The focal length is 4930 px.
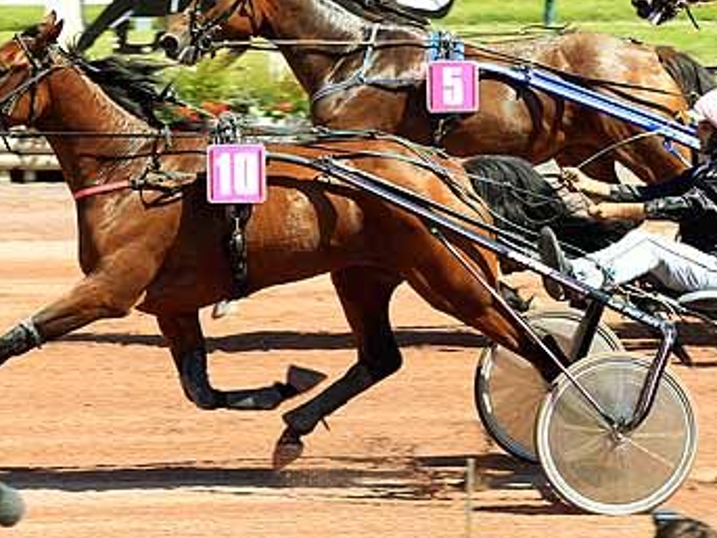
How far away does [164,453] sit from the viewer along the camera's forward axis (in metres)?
20.8

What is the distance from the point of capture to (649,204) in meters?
19.4

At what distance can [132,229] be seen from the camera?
19.4 metres

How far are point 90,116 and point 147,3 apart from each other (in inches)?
603

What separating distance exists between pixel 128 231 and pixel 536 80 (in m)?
5.29

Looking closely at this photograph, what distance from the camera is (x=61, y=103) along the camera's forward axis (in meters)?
20.0

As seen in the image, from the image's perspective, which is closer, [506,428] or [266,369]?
[506,428]

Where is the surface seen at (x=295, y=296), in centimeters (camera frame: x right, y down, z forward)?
(-35, 15, 2723)

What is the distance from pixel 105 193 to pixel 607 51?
6240 mm

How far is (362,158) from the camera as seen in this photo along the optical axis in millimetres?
19343

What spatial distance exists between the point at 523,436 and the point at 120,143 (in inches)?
79.5

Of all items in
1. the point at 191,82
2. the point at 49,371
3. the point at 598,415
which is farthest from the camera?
the point at 191,82

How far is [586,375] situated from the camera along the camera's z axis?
18540mm

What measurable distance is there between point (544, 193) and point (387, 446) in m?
1.29

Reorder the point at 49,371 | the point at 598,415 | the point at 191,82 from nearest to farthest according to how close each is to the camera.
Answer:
the point at 598,415 → the point at 49,371 → the point at 191,82

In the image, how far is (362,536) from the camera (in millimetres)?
18201

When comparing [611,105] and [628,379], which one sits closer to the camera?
[628,379]

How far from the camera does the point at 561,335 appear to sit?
19649 millimetres

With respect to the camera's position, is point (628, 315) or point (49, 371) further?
point (49, 371)

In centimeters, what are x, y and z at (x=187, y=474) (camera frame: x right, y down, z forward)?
(-70, 83, 2010)

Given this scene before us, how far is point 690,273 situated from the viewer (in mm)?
19310

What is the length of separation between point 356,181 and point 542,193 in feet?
6.10

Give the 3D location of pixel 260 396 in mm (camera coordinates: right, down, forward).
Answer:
(-393, 511, 19781)
